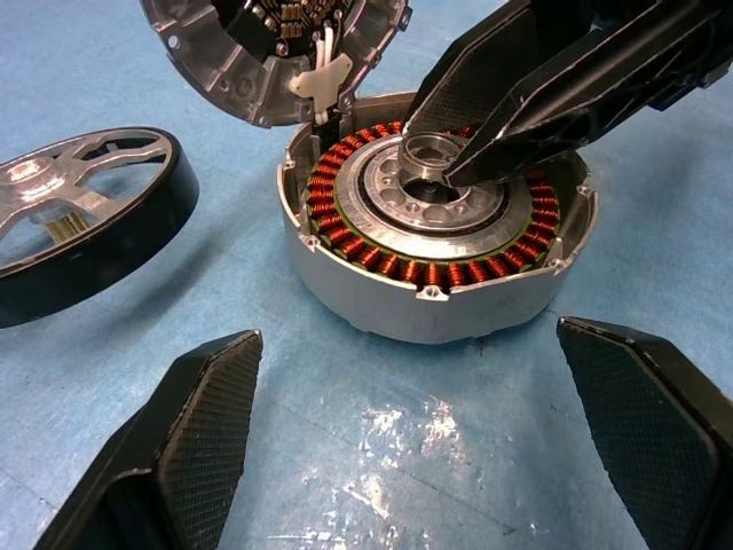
Of point 356,350 and point 550,131, the shallower in depth is point 550,131.
Of the two, point 623,164 and point 151,329, the one nearest the camera is point 151,329.
Relative to the camera, point 315,79 sits at a depth of 14 centimetres.
Point 312,97 has a depth from the camera of 14 centimetres.
Point 326,325 has a depth from the camera of 14 centimetres.
